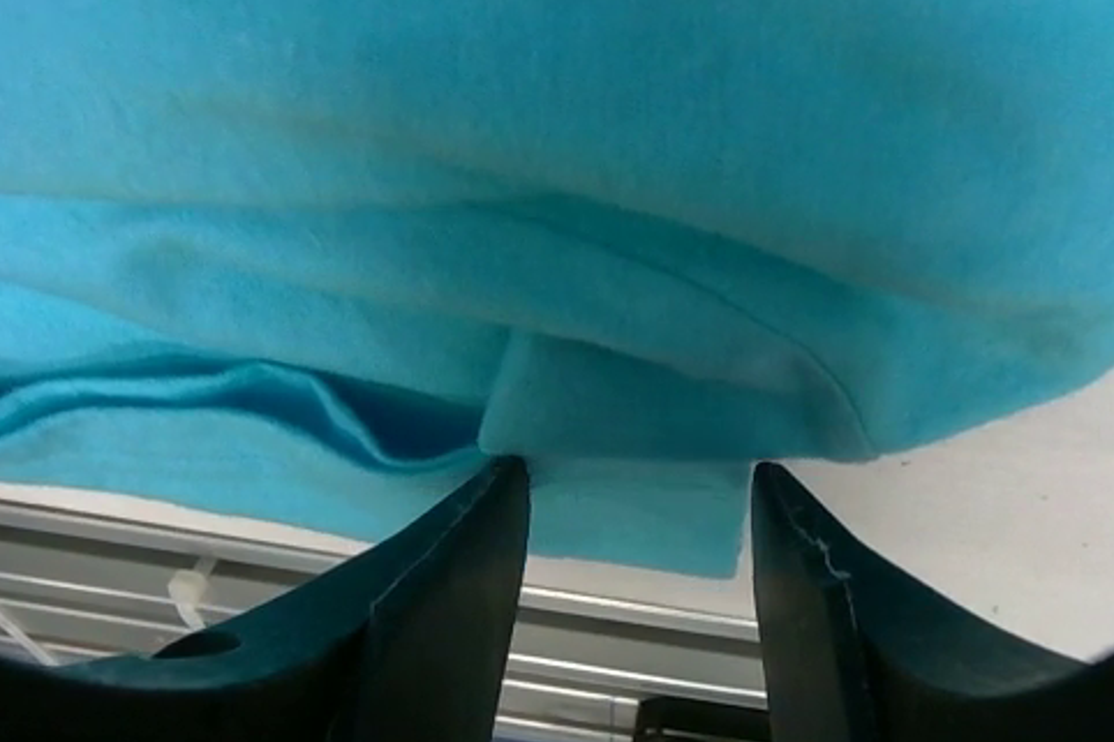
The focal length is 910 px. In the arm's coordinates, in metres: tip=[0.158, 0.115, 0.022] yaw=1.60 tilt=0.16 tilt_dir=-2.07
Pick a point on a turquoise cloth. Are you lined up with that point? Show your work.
Turquoise cloth: at (652, 151)
Where the gripper would land: (640, 465)
Error right in the image ≈ 0.003 m
Error up in the image ≈ 0.061 m
Image right, in the arm's axes = (cos(yaw), sin(yaw)) = (cos(1.60), sin(1.60)) = (-0.029, 1.000)
Image up, in the arm's axes = (-sin(yaw), cos(yaw)) = (-1.000, -0.029)
Move = error right × image right + error up × image up = 0.003 × (-0.029, 1.000) + 0.061 × (-1.000, -0.029) = (-0.061, 0.001) m
Goal = tip + move = (0.158, 0.115) + (-0.061, 0.001) = (0.097, 0.116) m
Length of the move = √((-0.061)² + 0.001²) = 0.061 m
Lined up (within 0.02 m)? 0.061 ≥ 0.02, so no
